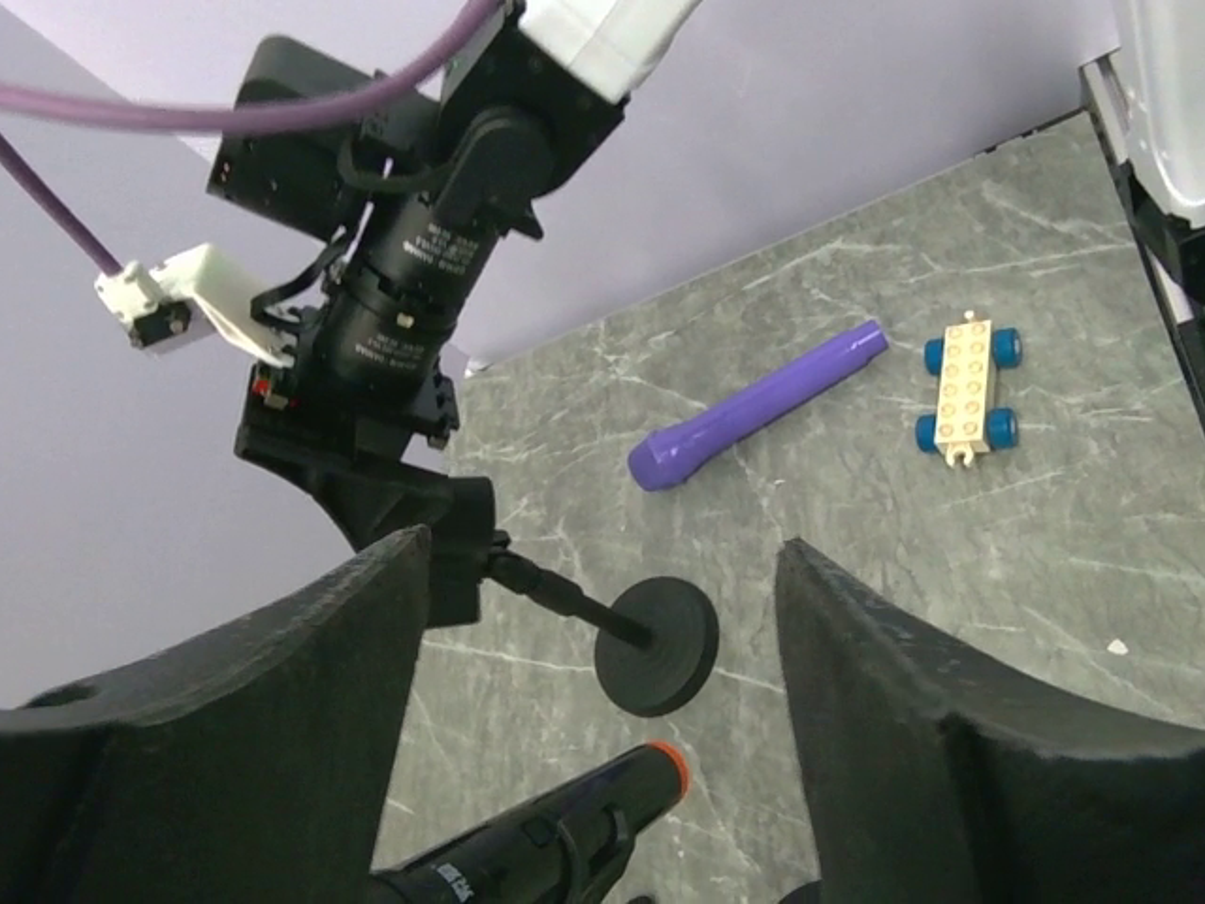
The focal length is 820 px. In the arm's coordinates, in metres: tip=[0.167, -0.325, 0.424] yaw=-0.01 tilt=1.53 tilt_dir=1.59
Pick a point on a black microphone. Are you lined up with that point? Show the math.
Black microphone: at (545, 855)
Where the gripper would land if lowered straight down: (1087, 875)
Offset right in the picture ≈ -0.118 m
Offset up in the picture ≈ -0.021 m, after correcting for the viewing angle (in raw pixels, the point is above the landing spot)
Picture right, in the arm's axes = (cos(yaw), sin(yaw)) = (cos(-0.01), sin(-0.01)) = (1.000, -0.010)
Picture up, in the arm's axes = (-sin(yaw), cos(yaw)) = (0.010, 1.000)
Move = offset right · picture right + offset up · picture up = -0.118 · (1.000, -0.010) + (-0.021) · (0.010, 1.000) = (-0.118, -0.020) m
Goal = tip + move = (0.167, -0.325) + (-0.118, -0.020) = (0.049, -0.345) m
Distance to move = √((-0.118)² + (-0.020)²) = 0.120 m
Lined up (within 0.02 m)? 0.120 ≥ 0.02, so no
